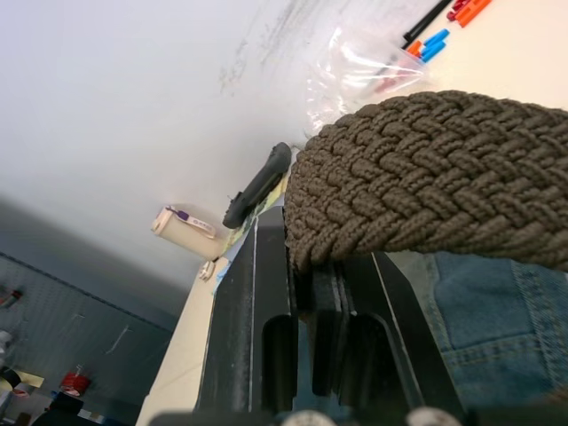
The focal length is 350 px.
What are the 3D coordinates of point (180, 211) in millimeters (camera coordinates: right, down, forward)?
(-282, 13, 936)

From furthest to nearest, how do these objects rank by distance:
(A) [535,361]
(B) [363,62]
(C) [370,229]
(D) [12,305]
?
(D) [12,305] → (B) [363,62] → (A) [535,361] → (C) [370,229]

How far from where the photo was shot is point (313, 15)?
60.8 cm

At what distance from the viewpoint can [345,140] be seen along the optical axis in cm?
7.1

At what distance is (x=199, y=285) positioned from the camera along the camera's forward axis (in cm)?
103.6

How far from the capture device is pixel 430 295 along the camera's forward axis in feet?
0.87

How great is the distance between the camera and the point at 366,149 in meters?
0.07

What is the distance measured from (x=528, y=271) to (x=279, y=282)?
21.9cm

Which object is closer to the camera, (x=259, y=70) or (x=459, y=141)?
(x=459, y=141)

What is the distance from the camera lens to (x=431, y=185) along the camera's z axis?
0.06 metres

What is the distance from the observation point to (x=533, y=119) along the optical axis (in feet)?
0.21

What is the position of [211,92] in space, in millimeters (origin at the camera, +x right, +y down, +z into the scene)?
(-156, -247, 742)

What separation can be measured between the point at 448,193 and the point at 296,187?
0.03m

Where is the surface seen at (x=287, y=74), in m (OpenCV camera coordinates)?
(0.008, -0.266, 0.686)

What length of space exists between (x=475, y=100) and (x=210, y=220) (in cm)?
91.3

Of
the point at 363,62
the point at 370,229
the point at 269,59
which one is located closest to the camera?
the point at 370,229

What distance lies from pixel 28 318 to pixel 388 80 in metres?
1.17

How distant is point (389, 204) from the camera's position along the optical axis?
62 millimetres

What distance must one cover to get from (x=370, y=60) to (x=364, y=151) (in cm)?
49.0

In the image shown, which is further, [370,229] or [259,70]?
[259,70]

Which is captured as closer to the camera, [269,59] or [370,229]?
[370,229]

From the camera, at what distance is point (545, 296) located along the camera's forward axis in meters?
0.20
